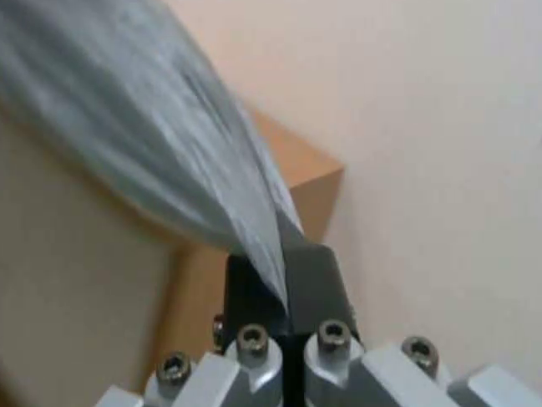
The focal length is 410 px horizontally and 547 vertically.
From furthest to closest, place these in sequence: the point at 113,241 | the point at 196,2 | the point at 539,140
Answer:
the point at 196,2
the point at 539,140
the point at 113,241

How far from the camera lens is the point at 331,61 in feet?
1.620

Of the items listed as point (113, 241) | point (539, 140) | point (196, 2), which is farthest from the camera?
point (196, 2)

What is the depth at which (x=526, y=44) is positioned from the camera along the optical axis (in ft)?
1.366

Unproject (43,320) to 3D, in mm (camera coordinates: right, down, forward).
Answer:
(-150, 58, 257)

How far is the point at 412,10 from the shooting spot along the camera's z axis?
45.4 cm

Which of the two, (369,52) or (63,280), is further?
(369,52)

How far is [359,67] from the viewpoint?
1.579 feet

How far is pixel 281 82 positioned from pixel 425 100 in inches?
6.72

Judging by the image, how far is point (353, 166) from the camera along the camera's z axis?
0.495m

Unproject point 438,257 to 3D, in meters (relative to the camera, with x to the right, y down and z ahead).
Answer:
(0.186, 0.045, 0.467)

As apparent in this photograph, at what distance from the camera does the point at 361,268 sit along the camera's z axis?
0.503m

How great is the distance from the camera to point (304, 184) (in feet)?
1.385

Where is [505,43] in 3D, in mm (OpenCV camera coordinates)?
(236, -122, 423)

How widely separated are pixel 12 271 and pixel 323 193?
31.3cm

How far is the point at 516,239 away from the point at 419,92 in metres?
0.151

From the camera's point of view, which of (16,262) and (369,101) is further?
(369,101)

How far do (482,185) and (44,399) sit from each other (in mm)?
431

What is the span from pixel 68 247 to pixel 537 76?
43.8cm

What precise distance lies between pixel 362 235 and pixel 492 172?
14.6 cm

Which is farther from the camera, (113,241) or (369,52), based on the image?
(369,52)

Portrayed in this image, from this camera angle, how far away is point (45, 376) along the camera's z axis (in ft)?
0.869

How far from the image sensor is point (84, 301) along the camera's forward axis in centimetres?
23.8
